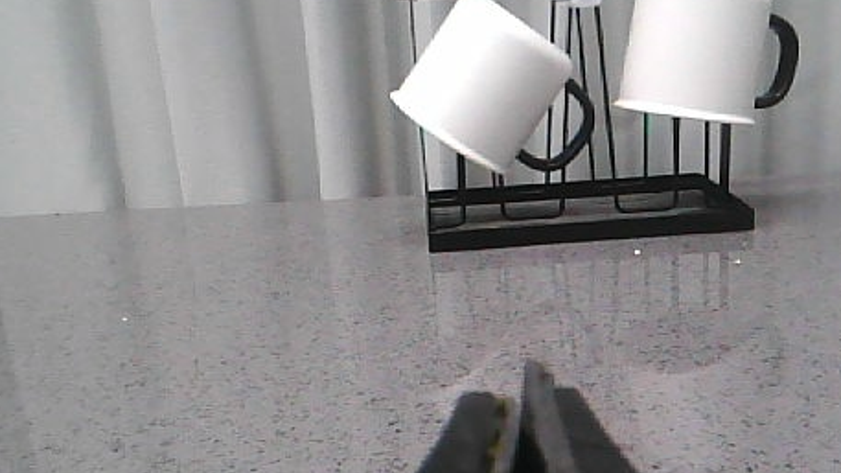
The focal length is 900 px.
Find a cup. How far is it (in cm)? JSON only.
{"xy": [488, 78], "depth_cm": 55.3}
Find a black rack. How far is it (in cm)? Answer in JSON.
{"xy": [595, 207], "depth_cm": 71.2}
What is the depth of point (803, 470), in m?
0.33
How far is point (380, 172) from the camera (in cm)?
79.4
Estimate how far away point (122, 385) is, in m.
0.43
